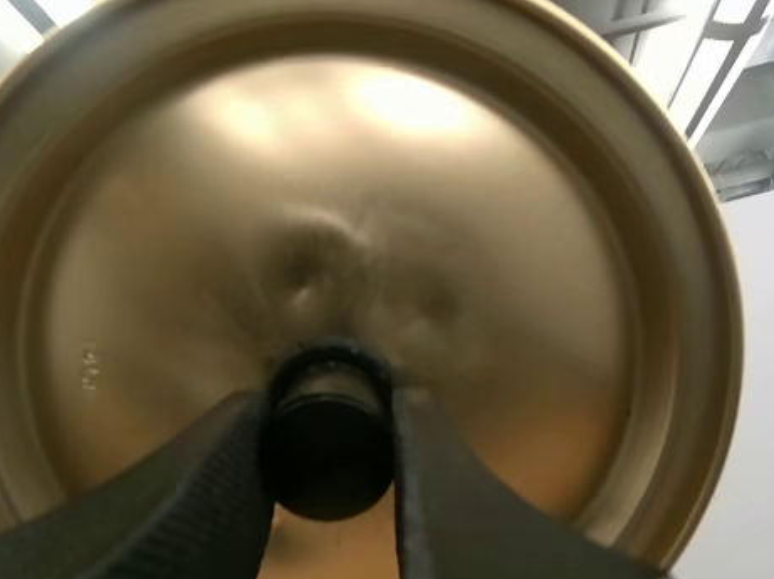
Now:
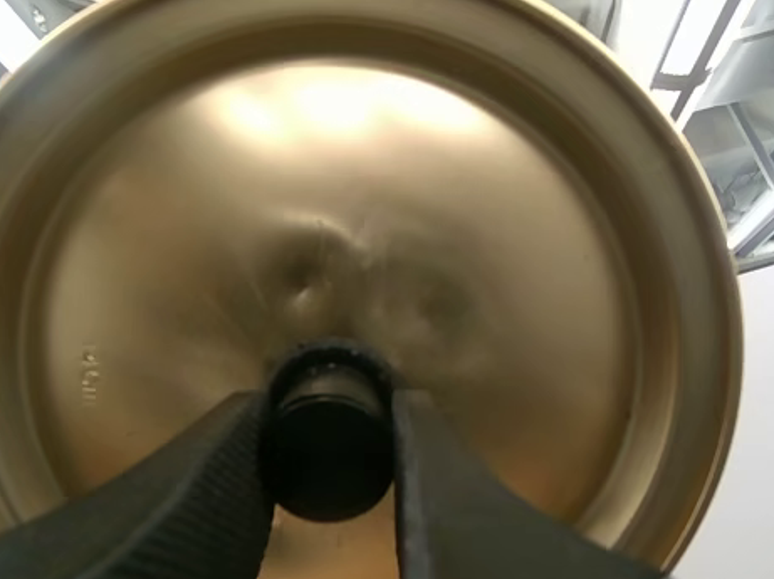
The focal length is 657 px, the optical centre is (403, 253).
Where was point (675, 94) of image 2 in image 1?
[728, 45]
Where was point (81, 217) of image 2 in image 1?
moved
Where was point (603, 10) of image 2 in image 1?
out of view
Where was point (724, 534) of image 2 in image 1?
out of view
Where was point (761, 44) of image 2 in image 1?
out of view
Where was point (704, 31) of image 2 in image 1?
out of view
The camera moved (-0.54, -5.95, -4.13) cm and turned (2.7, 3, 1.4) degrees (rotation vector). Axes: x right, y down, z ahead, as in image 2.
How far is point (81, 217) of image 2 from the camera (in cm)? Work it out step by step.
Same point in image 1: it moved, so can't triangulate
Depth by eye ~ 14.3 cm
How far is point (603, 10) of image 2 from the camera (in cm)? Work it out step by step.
Same point in image 1: out of view, so can't triangulate
Depth by eye ~ 223.7 cm
